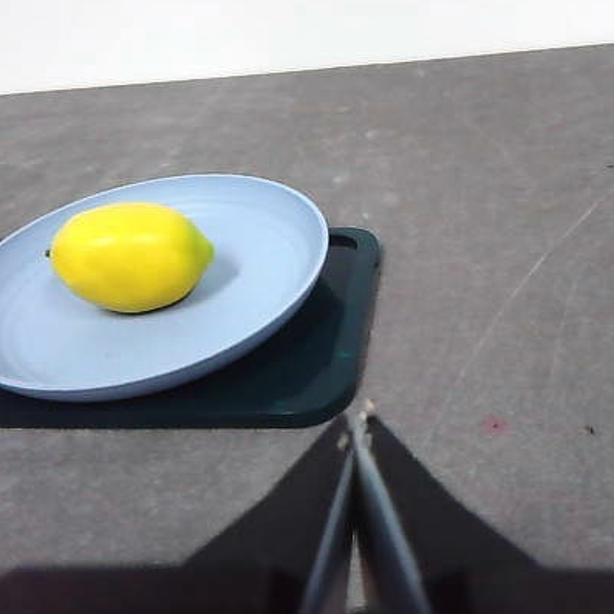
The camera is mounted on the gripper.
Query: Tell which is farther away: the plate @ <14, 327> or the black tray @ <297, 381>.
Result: The plate.
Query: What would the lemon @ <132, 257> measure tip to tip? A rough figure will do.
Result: 8 centimetres.
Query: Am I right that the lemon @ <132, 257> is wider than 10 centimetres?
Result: No.
